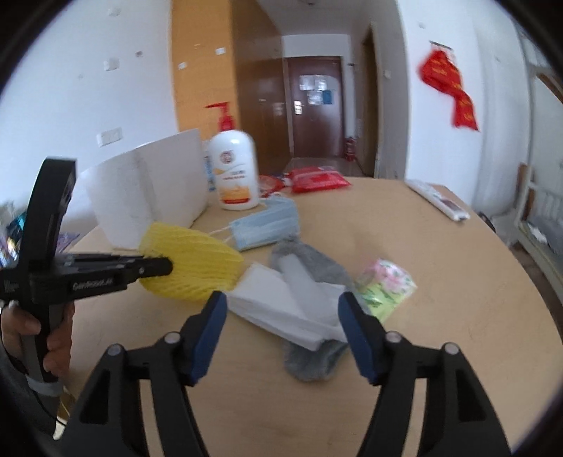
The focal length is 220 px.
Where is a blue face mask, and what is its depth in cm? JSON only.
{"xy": [264, 227], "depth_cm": 28.8}
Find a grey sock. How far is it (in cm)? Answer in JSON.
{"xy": [308, 365], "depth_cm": 14.1}
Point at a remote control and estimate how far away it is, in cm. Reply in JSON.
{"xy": [448, 207], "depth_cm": 31.5}
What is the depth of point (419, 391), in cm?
11.0
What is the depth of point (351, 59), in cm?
269.7
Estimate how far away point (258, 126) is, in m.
1.944
